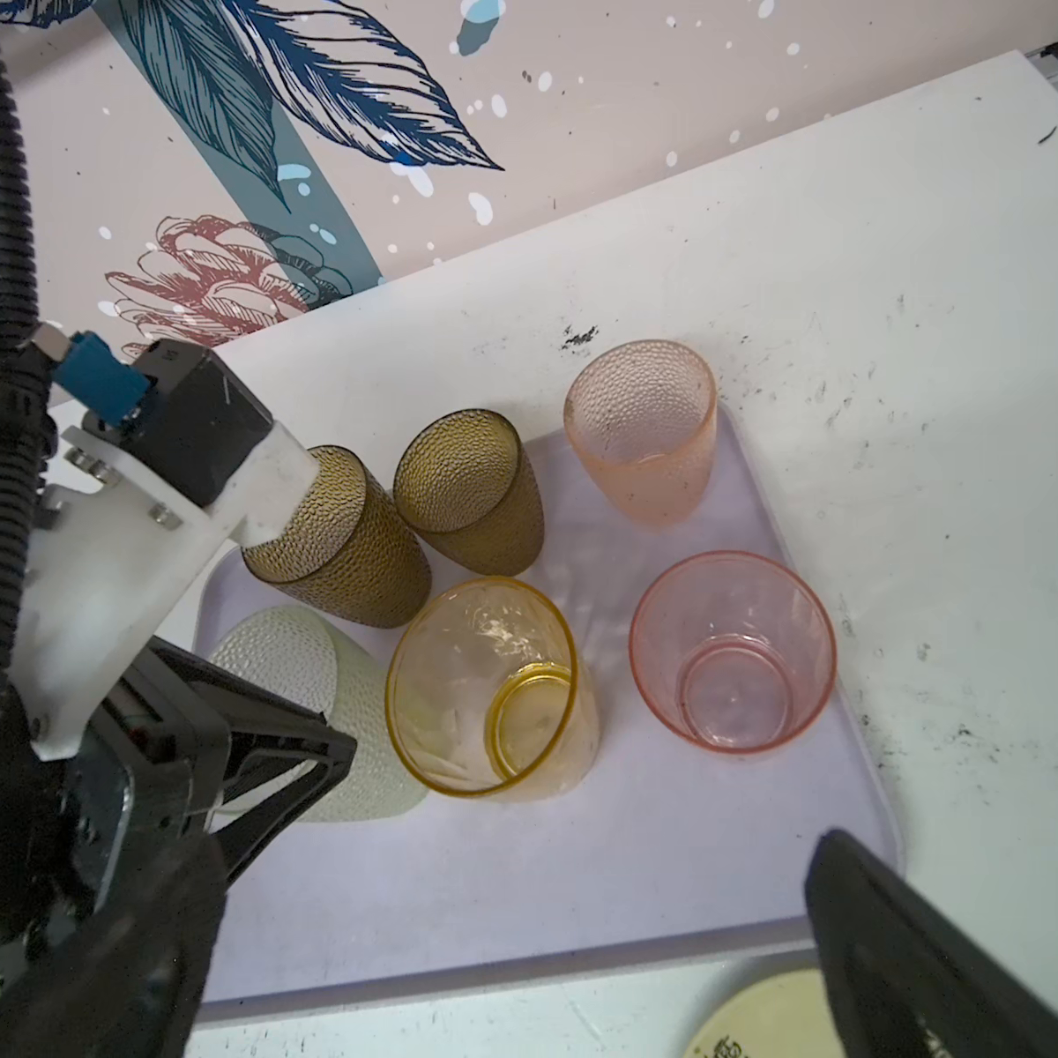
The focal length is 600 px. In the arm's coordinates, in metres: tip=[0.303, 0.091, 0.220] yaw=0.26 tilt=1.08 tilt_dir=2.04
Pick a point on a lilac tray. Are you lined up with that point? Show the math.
Lilac tray: pixel (651, 868)
Where the gripper would land if lowered straight down: (685, 903)
Offset right in the picture ≈ -0.013 m
Offset up in the picture ≈ 0.013 m
Picture right, in the arm's axes = (cos(yaw), sin(yaw)) = (cos(0.26), sin(0.26)) = (0.966, 0.257)
Picture up, in the arm's axes = (-sin(yaw), cos(yaw)) = (-0.257, 0.966)
Move = offset right × picture right + offset up × picture up = -0.013 × (0.966, 0.257) + 0.013 × (-0.257, 0.966) = (-0.016, 0.009) m
Goal = tip + move = (0.303, 0.091) + (-0.016, 0.009) = (0.287, 0.100) m
Length of the move = √((-0.016)² + 0.009²) = 0.018 m
Lined up (within 0.02 m)? 0.018 < 0.02, so yes
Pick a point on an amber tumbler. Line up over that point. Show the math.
Amber tumbler: pixel (451, 479)
Where the gripper would land if lowered straight down: (685, 903)
Offset right in the picture ≈ -0.097 m
Offset up in the picture ≈ 0.204 m
Picture right, in the arm's axes = (cos(yaw), sin(yaw)) = (cos(0.26), sin(0.26)) = (0.966, 0.257)
Picture up, in the arm's axes = (-sin(yaw), cos(yaw)) = (-0.257, 0.966)
Move = offset right × picture right + offset up × picture up = -0.097 × (0.966, 0.257) + 0.204 × (-0.257, 0.966) = (-0.146, 0.172) m
Goal = tip + move = (0.303, 0.091) + (-0.146, 0.172) = (0.157, 0.263) m
Length of the move = √((-0.146)² + 0.172²) = 0.226 m
Lined up to begin with (within 0.02 m)? 0.226 ≥ 0.02, so no
